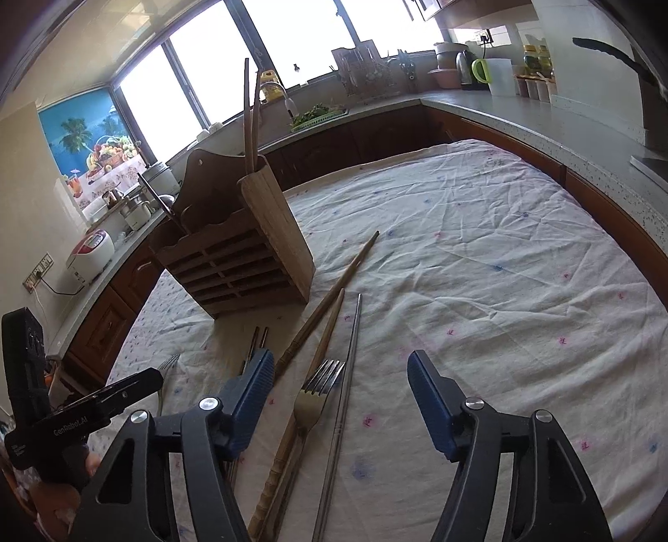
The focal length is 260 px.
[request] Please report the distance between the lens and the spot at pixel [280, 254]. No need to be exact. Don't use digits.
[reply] two hundred twenty-seven millimetres
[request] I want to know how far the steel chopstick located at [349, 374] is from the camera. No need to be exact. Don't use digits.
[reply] one hundred eighty-seven millimetres
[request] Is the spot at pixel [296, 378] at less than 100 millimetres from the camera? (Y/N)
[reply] N
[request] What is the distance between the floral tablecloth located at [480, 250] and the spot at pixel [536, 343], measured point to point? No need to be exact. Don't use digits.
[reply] one hundred thirteen millimetres
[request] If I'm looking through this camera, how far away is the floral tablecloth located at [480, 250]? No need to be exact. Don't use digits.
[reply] two hundred twenty-five millimetres
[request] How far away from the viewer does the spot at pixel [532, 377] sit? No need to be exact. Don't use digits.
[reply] one hundred twenty-seven millimetres
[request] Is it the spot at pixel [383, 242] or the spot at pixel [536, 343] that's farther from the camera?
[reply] the spot at pixel [383, 242]
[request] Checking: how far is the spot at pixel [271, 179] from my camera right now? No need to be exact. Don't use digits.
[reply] two hundred twenty-eight millimetres
